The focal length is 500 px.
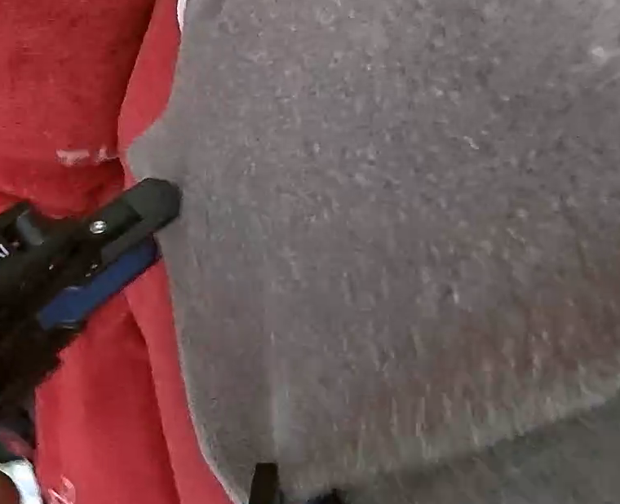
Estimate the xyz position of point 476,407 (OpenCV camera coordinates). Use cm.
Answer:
(3.3, 2.9, 9.1)

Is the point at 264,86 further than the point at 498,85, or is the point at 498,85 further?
the point at 264,86

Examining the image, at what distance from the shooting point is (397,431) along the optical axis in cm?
10.4

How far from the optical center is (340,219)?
12.4cm

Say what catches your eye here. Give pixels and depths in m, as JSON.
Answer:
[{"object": "garment", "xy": [548, 123], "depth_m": 0.084}]

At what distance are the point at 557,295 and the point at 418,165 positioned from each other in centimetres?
4.1

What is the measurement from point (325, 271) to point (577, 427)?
0.071m

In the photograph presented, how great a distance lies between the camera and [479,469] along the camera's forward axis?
3.55 inches

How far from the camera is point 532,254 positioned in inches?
3.42

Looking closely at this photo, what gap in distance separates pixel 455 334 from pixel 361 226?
0.035 metres

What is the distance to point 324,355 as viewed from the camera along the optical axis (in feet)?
0.408

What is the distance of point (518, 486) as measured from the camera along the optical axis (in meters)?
0.084

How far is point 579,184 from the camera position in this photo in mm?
80

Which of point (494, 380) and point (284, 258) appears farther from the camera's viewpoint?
point (284, 258)

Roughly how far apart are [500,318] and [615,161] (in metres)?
0.037

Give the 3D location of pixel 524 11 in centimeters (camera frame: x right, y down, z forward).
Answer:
(4.1, -4.9, 8.5)

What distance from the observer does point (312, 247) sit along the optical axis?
13.0cm
